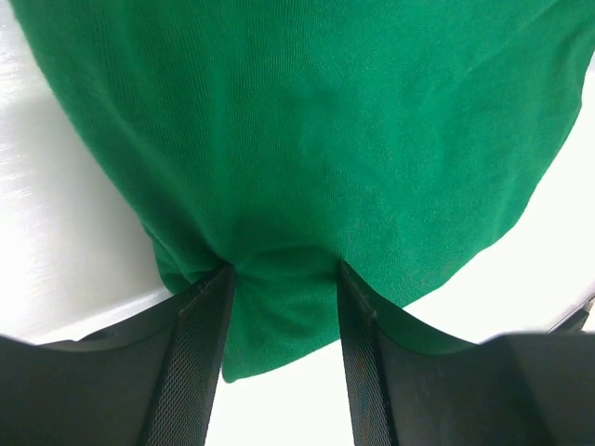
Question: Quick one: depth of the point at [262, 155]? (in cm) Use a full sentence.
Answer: From where the picture was taken, the point at [262, 155] is about 11.5 cm away.

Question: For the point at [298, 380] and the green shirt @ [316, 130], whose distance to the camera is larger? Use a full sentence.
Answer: Comparing the green shirt @ [316, 130] and the point at [298, 380], the more distant object is the point at [298, 380].

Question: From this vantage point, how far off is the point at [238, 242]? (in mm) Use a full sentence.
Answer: The camera is separated from the point at [238, 242] by 127 mm.

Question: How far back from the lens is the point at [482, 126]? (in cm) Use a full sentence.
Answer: Measured from the camera, the point at [482, 126] is 16.9 cm away.

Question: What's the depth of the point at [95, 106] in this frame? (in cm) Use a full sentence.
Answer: The z-distance from the camera to the point at [95, 106] is 8.8 cm.

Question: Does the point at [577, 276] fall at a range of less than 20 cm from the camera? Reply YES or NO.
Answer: NO

